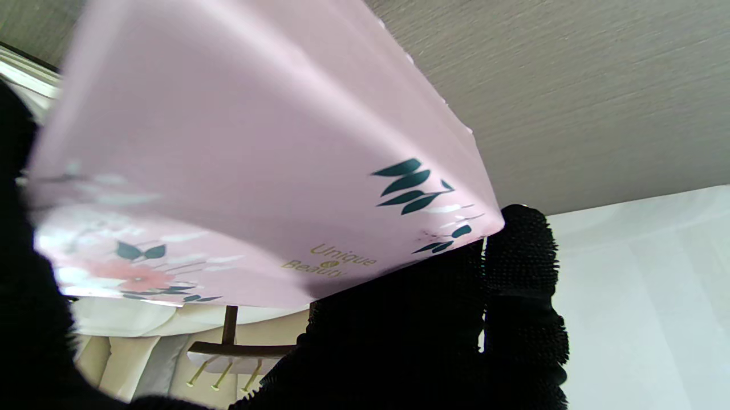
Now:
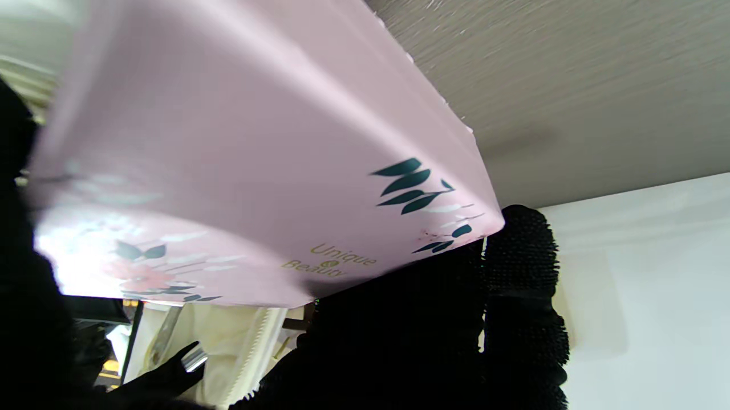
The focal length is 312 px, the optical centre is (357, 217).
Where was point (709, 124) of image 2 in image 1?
[555, 171]
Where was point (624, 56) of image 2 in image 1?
[473, 122]
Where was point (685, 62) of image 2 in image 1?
[520, 129]
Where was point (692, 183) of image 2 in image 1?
[559, 213]
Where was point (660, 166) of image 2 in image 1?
[530, 200]
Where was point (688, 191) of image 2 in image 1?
[556, 220]
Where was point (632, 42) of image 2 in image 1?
[476, 113]
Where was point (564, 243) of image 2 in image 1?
hidden
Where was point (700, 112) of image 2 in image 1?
[545, 163]
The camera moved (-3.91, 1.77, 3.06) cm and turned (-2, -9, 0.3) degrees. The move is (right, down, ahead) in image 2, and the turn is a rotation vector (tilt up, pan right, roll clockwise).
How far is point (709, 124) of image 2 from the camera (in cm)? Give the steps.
In image 1: (555, 171)
Lens distortion: too large to triangulate
Depth ≈ 24.9 cm
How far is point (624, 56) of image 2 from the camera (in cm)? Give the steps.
In image 1: (473, 122)
Lens distortion: small
Without the rotation = (473, 122) rotated by (2, 9, -0.3) degrees = (534, 101)
Parallax in x = 534 − 624 = -90 px
Pixels from centre = 534 − 357 = 177 px
Depth = (focal length × move right − pixels from centre × move ahead) / parallax = (312 × (-3.91) − 177 × 3.06) / (-90) = (-1219.92 − 541.62) / (-90) = -1761.54 / (-90) = 19.6 cm
